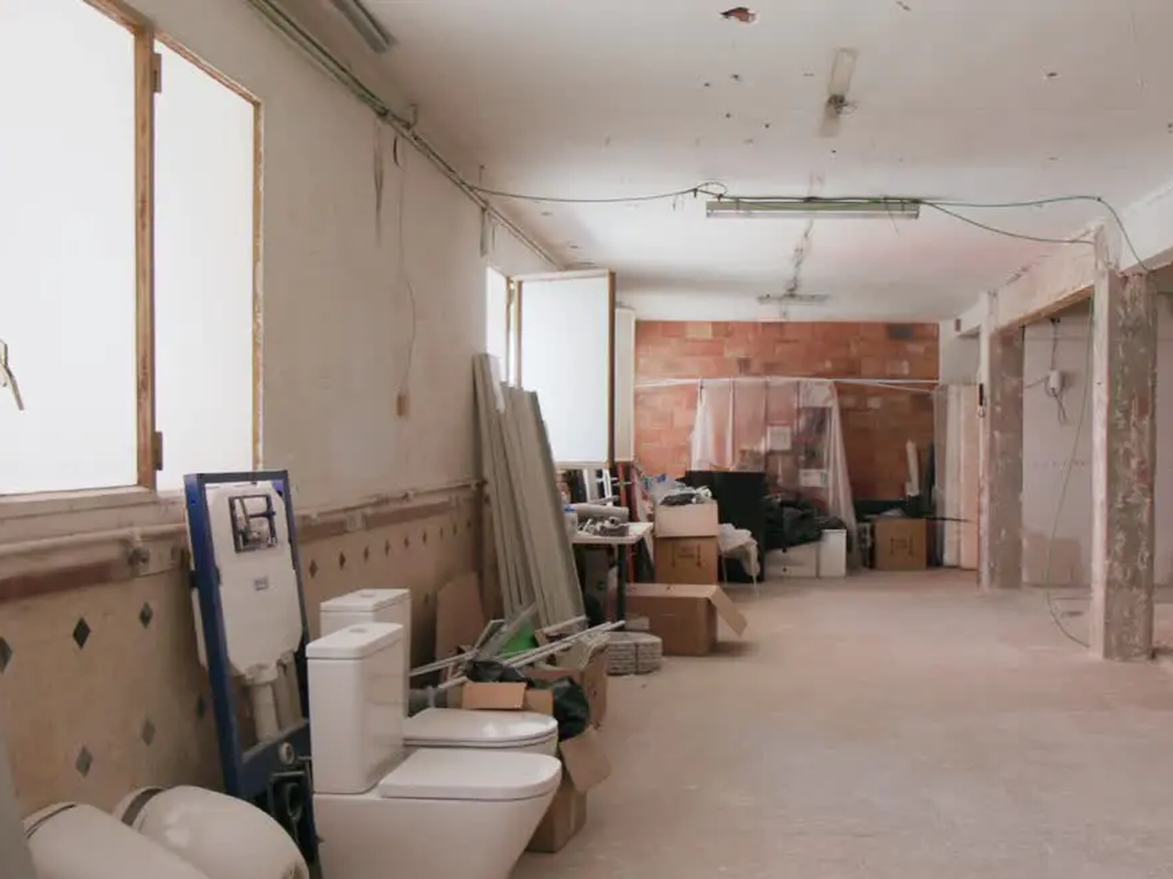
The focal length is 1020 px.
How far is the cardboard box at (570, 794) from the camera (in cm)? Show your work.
Edge pixels: (594, 728), (555, 853)
Physical size ~ 38.3 cm
Size in the image = sqrt((594 - 555)**2 + (853 - 728)**2) = 131 px
Depth = focal length * physical size / size in the image = 1020 * 38.3 / 131 = 298.2 cm
